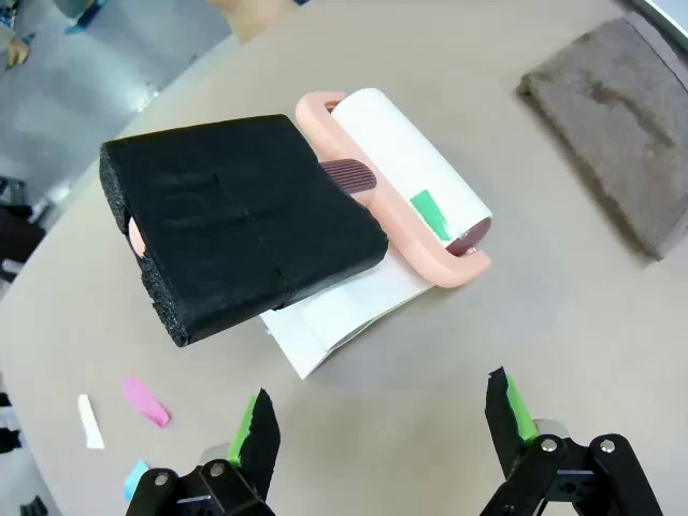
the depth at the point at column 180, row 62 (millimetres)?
~1306 mm.
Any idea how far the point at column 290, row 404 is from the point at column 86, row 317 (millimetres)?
~198 mm.
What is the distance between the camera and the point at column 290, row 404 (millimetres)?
~242 mm.
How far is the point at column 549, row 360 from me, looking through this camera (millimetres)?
~216 mm.
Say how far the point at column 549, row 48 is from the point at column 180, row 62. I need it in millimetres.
~1472 mm.
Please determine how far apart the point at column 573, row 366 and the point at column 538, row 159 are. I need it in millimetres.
~139 mm.
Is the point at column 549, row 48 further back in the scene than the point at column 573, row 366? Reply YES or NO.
YES.
